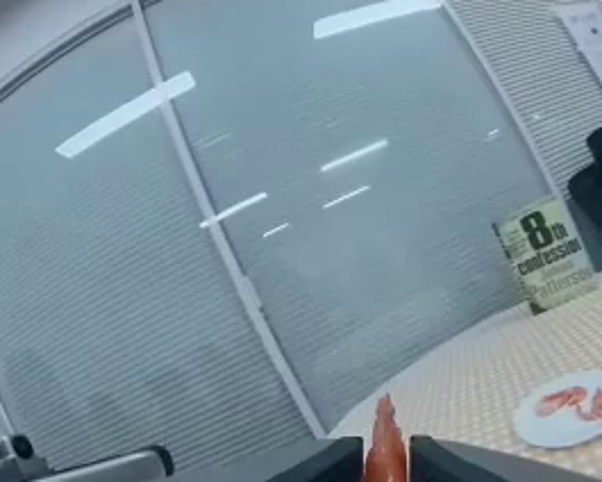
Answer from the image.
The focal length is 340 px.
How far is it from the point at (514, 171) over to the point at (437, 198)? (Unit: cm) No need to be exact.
32 cm
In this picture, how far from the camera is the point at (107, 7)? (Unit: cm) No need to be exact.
126 cm
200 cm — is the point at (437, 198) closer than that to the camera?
yes
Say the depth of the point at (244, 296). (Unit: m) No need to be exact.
1.05 m
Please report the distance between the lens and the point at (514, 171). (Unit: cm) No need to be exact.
104 cm
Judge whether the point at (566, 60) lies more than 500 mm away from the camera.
yes
